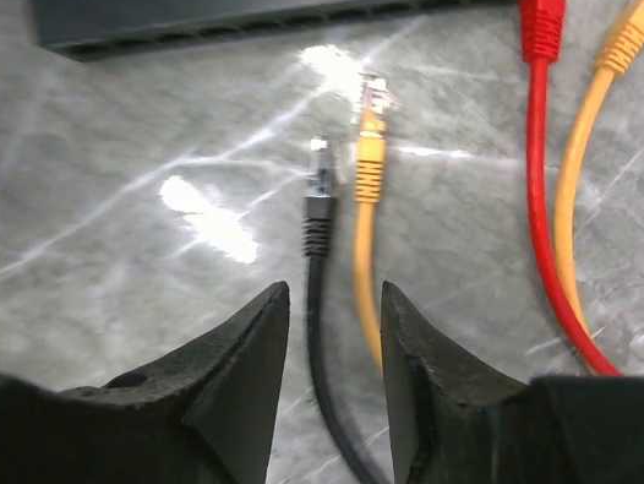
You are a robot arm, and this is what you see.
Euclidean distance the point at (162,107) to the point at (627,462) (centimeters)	18.1
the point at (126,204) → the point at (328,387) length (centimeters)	10.5
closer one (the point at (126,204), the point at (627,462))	point at (627,462)
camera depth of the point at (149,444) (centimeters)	5.4
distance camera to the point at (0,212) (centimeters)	19.2
